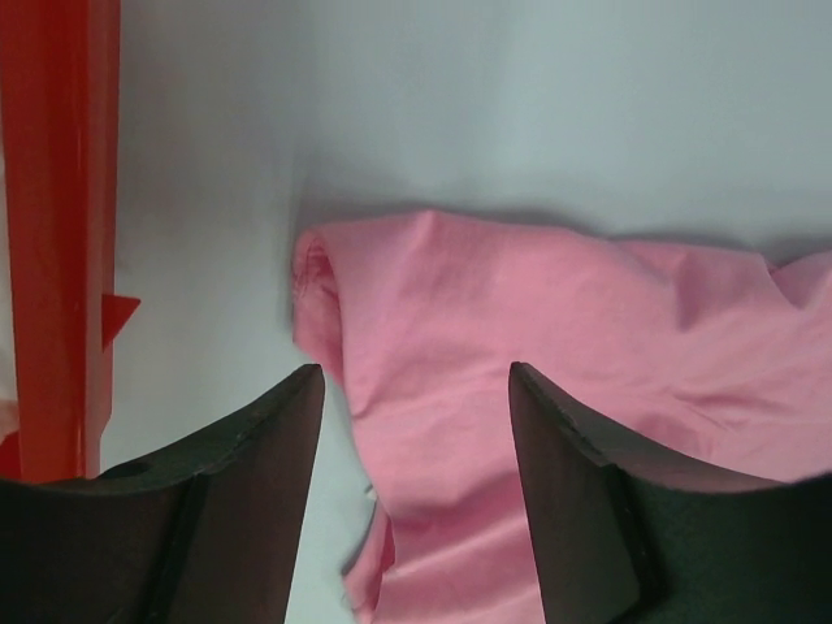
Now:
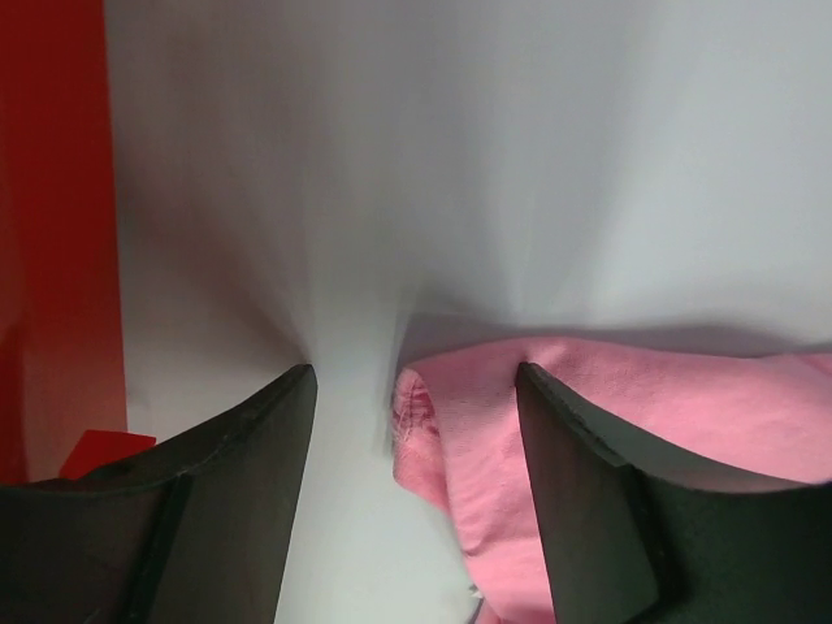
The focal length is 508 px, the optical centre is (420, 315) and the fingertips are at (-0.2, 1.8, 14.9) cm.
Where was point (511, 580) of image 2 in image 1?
[397, 466]
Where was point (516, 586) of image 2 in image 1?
[402, 474]
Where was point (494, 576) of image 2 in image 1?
[382, 461]
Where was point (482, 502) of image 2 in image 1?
[369, 364]
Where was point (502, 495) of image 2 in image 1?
[385, 361]
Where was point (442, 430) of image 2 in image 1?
[341, 296]
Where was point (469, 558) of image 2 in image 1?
[358, 423]
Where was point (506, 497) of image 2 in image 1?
[388, 363]
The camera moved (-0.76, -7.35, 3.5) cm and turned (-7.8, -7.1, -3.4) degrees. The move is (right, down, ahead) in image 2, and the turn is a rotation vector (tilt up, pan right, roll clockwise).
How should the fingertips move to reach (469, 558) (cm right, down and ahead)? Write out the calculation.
Match in image 1: (358, 423)
Lens distortion: small
With the camera's turn undone = (358, 423) rotated by (7.8, 7.1, 3.4) degrees = (418, 350)
Shift in y = 350 − 558 = -208 px
Pixels from centre = 350 − 315 = 35 px
Depth = (focal length × move down − pixels from centre × move ahead) / shift = (508 × (-7.35) − 35 × 3.5) / (-208) = (-3733.8 − 122.5) / (-208) = -3856.3 / (-208) = 18.5 cm
Right of the camera = (x − centre x) × depth / focal length = (469 − 420) × 18.5 / 508 = 1.8 cm
Down from the camera = (y − centre y) × depth / focal length = (558 − 315) × 18.5 / 508 = 8.8 cm
Offset = (right, down, depth) − fingertips = (1.8, 8.8, 18.5) − (-0.2, 1.8, 14.9) = (2.0, 7.0, 3.6) cm
If I closed now, would that point be between the fingertips? no
